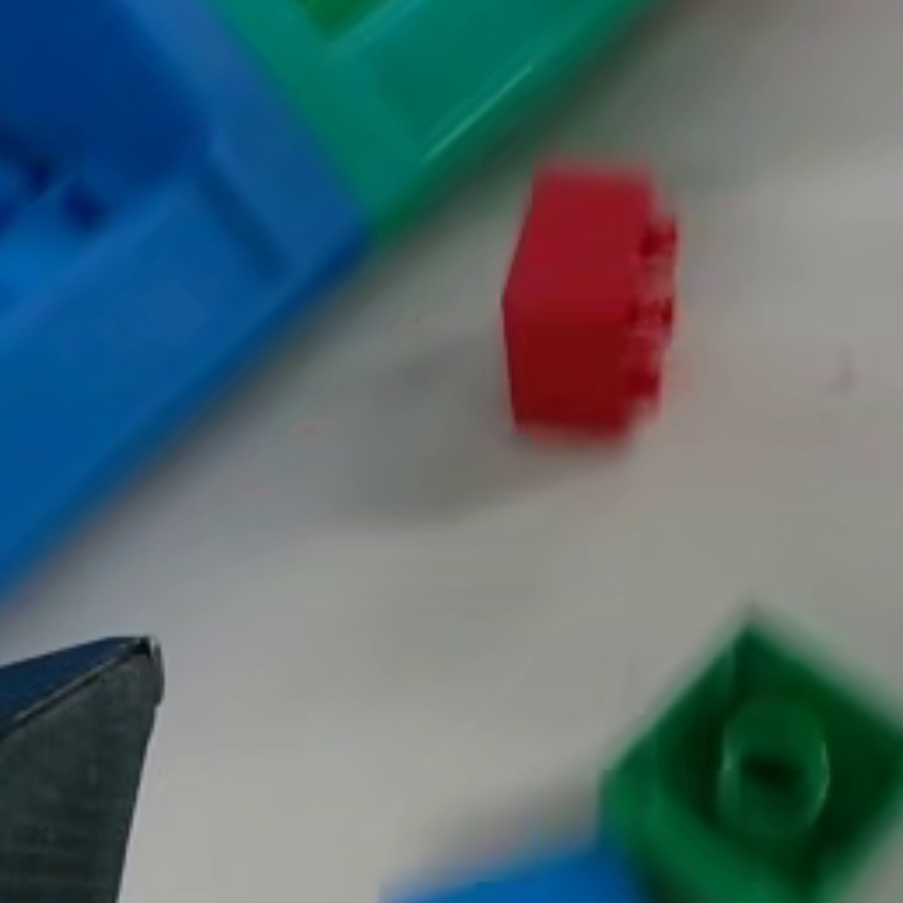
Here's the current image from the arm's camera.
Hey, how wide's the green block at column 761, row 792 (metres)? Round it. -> 0.03
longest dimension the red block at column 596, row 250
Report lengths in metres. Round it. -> 0.04
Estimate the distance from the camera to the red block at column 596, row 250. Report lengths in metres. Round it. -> 0.20
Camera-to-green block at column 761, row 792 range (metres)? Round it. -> 0.17
